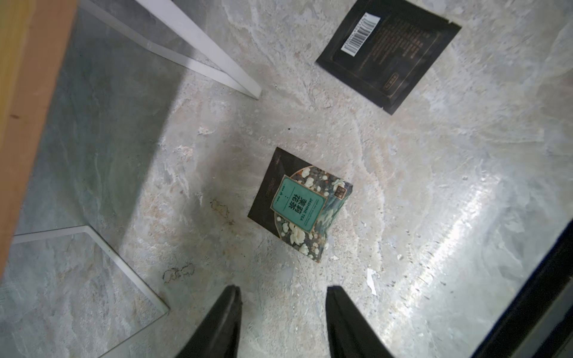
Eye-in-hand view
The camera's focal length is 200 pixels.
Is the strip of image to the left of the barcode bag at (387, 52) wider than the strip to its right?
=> yes
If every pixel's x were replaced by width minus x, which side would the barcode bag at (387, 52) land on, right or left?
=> left
